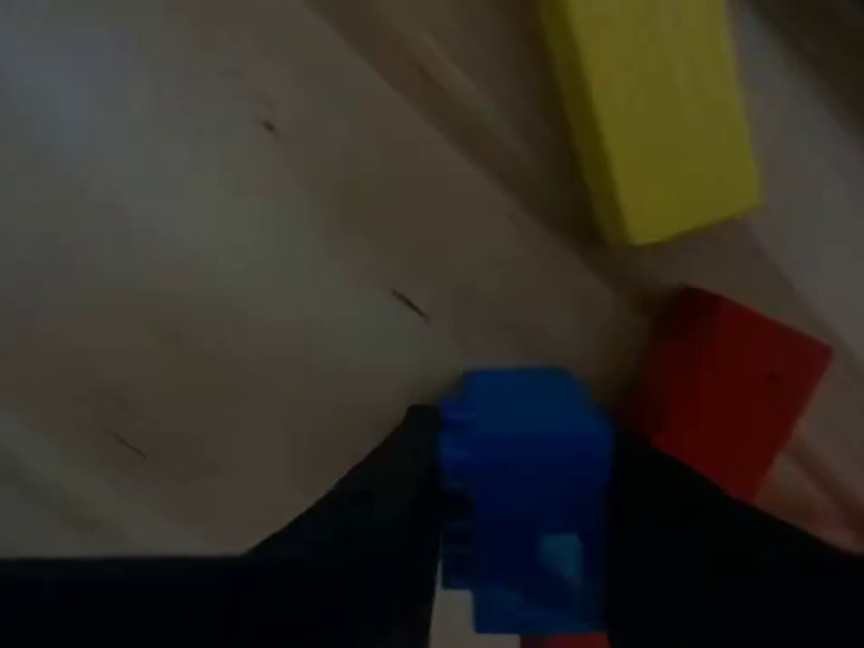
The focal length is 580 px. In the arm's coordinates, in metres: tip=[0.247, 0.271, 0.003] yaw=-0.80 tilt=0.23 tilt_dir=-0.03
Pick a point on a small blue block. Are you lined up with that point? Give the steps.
Small blue block: at (524, 452)
Going straight down, the gripper lands at: (505, 430)
Error right in the image ≈ -0.005 m (measured in the arm's xy plane; from this camera angle, the point appears right of the landing spot)
Error up in the image ≈ 0.008 m (measured in the arm's xy plane; from this camera angle, the point appears below the landing spot)
Image right, in the arm's axes = (cos(yaw), sin(yaw)) = (cos(-0.80), sin(-0.80)) = (0.697, -0.717)
Image up, in the arm's axes = (-sin(yaw), cos(yaw)) = (0.717, 0.697)
Move = error right × image right + error up × image up = -0.005 × (0.697, -0.717) + 0.008 × (0.717, 0.697) = (0.002, 0.009) m
New position = tip + move = (0.247, 0.271) + (0.002, 0.009) = (0.249, 0.280) m
Length of the move = √(0.002² + 0.009²) = 0.009 m
Lined up (within 0.02 m)? 0.009 < 0.02, so yes
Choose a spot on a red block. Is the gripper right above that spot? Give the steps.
Red block: at (735, 382)
Going straight down, the gripper lands at: (505, 430)
Error right in the image ≈ 0.037 m
Error up in the image ≈ 0.011 m
Image right, in the arm's axes = (cos(yaw), sin(yaw)) = (cos(-0.80), sin(-0.80)) = (0.697, -0.717)
Image up, in the arm's axes = (-sin(yaw), cos(yaw)) = (0.717, 0.697)
Move = error right × image right + error up × image up = 0.037 × (0.697, -0.717) + 0.011 × (0.717, 0.697) = (0.034, -0.019) m
New position = tip + move = (0.247, 0.271) + (0.034, -0.019) = (0.281, 0.252) m
Length of the move = √(0.034² + (-0.019)²) = 0.039 m
Lined up (within 0.02 m)? 0.039 ≥ 0.02, so no
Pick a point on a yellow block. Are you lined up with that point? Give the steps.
Yellow block: at (650, 108)
Going straight down, the gripper lands at: (505, 430)
Error right in the image ≈ 0.019 m
Error up in the image ≈ 0.055 m
Image right, in the arm's axes = (cos(yaw), sin(yaw)) = (cos(-0.80), sin(-0.80)) = (0.697, -0.717)
Image up, in the arm's axes = (-sin(yaw), cos(yaw)) = (0.717, 0.697)
Move = error right × image right + error up × image up = 0.019 × (0.697, -0.717) + 0.055 × (0.717, 0.697) = (0.053, 0.025) m
New position = tip + move = (0.247, 0.271) + (0.053, 0.025) = (0.300, 0.296) m
Length of the move = √(0.053² + 0.025²) = 0.059 m
Lined up (within 0.02 m)? 0.059 ≥ 0.02, so no
